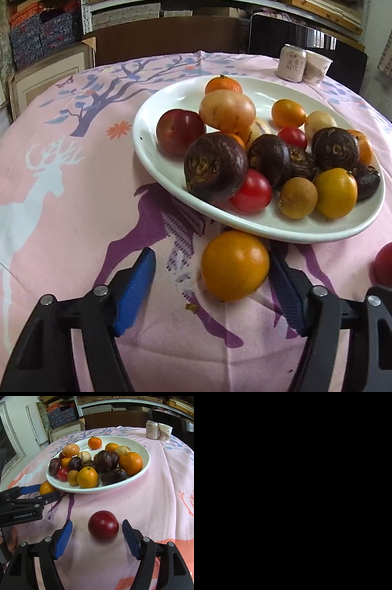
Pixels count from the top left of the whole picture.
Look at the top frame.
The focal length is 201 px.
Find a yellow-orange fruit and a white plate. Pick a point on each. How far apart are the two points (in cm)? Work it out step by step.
Yellow-orange fruit: pixel (235, 265), depth ≈ 9.1 cm
White plate: pixel (279, 231), depth ≈ 9.7 cm
Gap across the image ≈ 2.8 cm
Depth gap = 9.7 − 9.1 = 0.6 cm
Distance = √(gap across the image² + depth gap²) = √(2.8² + 0.6²) = 2.9 cm
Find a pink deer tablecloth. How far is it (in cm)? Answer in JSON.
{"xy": [51, 215], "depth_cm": 12.9}
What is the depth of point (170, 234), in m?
0.13
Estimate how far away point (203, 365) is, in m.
0.08
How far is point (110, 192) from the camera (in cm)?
15.0
